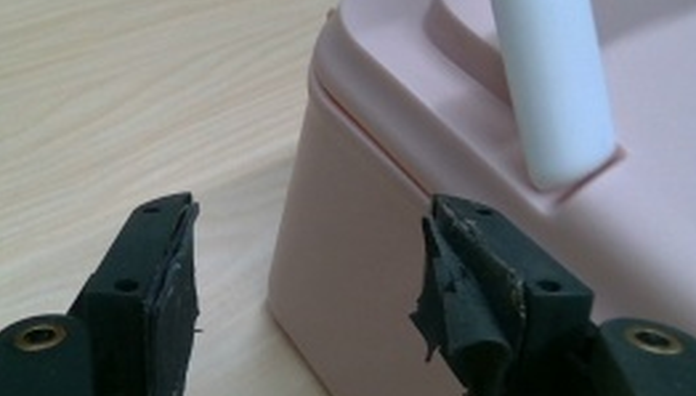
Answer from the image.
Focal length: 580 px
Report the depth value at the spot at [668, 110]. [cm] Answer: 15.1
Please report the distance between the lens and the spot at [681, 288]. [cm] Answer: 11.9
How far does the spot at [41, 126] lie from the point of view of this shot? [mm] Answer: 288
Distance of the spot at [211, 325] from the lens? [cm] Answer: 24.1
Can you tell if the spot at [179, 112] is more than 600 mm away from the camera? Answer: no
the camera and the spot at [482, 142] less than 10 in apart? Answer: yes
